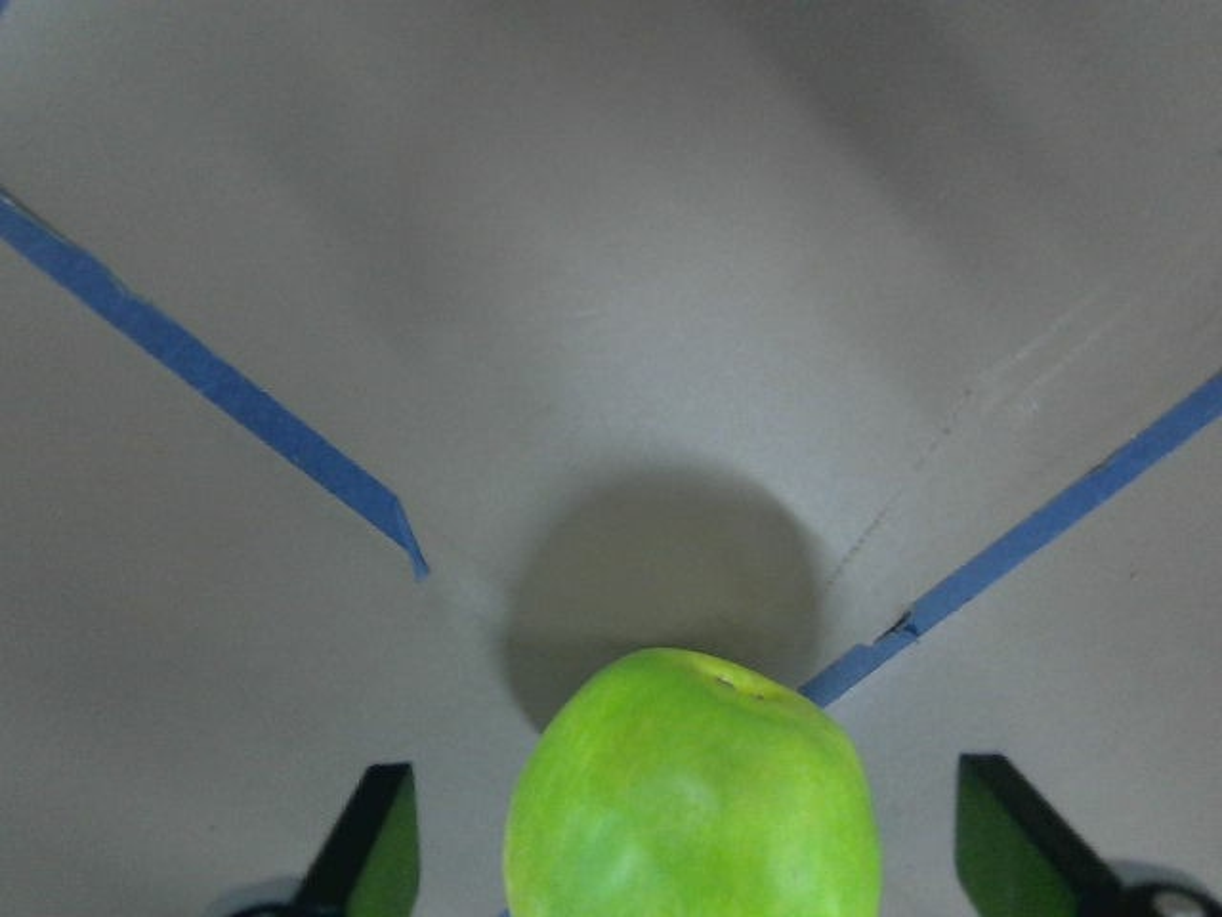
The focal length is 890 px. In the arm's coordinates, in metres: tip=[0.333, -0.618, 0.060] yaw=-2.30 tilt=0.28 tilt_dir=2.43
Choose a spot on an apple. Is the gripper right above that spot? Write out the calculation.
Apple: pixel (692, 788)
Spot straight below the gripper: (672, 703)
Offset right in the image ~ 0.003 m
Offset up in the image ~ -0.008 m
Image right, in the arm's axes = (cos(yaw), sin(yaw)) = (cos(-2.30), sin(-2.30)) = (-0.666, -0.746)
Image up, in the arm's axes = (-sin(yaw), cos(yaw)) = (0.746, -0.666)
Move = offset right * image right + offset up * image up = 0.003 * (-0.666, -0.746) + (-0.008) * (0.746, -0.666) = (-0.008, 0.003) m
Goal = tip + move = (0.333, -0.618) + (-0.008, 0.003) = (0.325, -0.615) m
Distance to move = sqrt((-0.008)**2 + 0.003**2) = 0.009 m
Lined up (within 0.02 m)? 0.009 < 0.02, so yes
